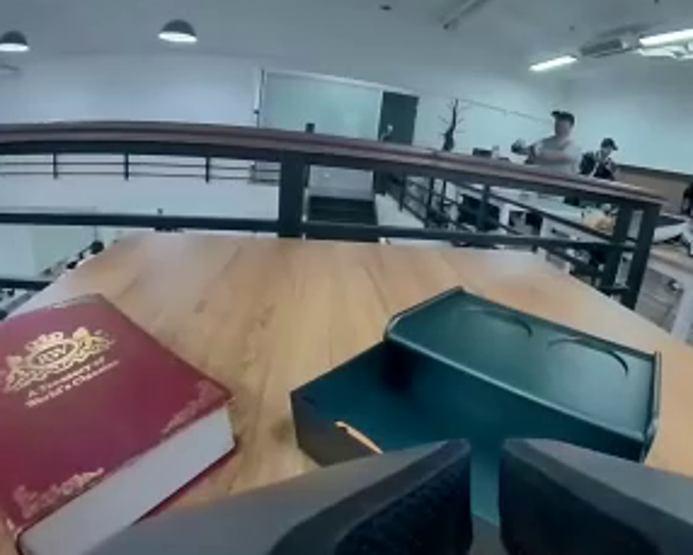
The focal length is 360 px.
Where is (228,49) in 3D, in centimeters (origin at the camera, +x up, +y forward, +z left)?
(329.5, 515.8, 193.0)

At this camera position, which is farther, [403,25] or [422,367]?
[403,25]

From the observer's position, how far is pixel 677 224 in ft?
4.39

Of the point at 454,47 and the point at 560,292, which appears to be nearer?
the point at 560,292

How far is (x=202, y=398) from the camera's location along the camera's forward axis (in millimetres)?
279

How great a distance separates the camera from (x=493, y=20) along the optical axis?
175.65 inches

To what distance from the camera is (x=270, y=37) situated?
5011mm

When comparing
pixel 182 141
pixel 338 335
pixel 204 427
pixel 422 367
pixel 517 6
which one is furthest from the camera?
pixel 517 6

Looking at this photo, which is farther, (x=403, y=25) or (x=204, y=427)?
(x=403, y=25)

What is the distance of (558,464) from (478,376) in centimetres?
21.6

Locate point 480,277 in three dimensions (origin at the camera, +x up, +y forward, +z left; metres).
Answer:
(-0.001, 0.707, -0.267)

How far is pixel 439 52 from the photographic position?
5.14 metres

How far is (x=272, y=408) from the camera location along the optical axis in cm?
34.4

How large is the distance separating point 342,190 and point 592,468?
613.7 centimetres

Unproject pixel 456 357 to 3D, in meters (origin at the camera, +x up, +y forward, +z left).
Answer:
(-0.070, 0.304, -0.092)

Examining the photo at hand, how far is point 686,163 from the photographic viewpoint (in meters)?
3.40

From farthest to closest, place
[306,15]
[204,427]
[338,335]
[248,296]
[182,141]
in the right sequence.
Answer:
1. [306,15]
2. [182,141]
3. [248,296]
4. [338,335]
5. [204,427]

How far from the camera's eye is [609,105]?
4.55m

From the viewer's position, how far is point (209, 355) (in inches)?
16.57

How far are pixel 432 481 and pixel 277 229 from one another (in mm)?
934

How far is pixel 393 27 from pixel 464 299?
595.0cm

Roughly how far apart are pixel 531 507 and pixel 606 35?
593.1 cm

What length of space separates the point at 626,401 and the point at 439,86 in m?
6.10
